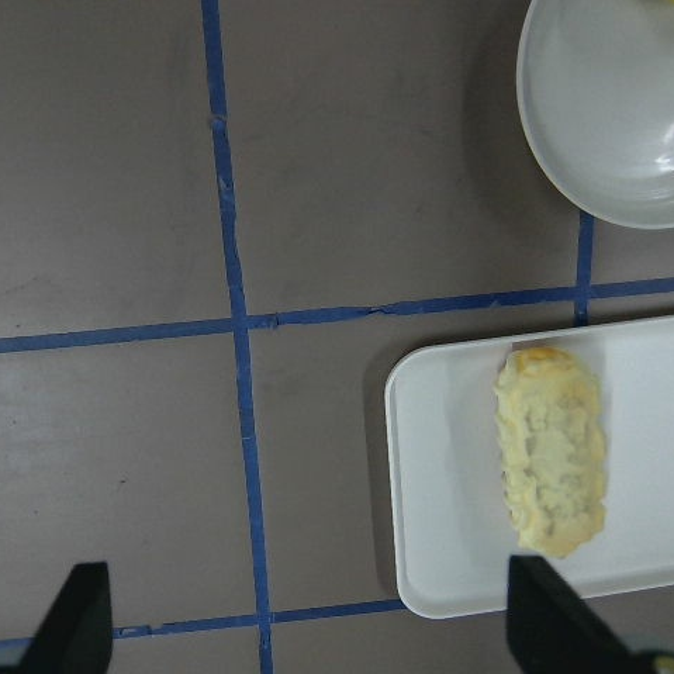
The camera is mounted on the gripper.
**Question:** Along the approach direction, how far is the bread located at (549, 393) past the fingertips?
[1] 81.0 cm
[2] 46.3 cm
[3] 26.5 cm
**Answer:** 3

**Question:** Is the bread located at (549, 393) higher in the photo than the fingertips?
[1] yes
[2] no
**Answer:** 1

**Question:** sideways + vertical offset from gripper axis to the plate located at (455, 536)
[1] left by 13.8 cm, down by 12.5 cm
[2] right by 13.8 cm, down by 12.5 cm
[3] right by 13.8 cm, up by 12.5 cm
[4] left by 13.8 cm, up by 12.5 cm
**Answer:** 2

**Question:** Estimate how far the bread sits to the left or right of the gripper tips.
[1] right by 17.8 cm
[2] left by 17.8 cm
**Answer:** 1

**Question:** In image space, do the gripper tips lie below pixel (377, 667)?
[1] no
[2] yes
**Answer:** 1

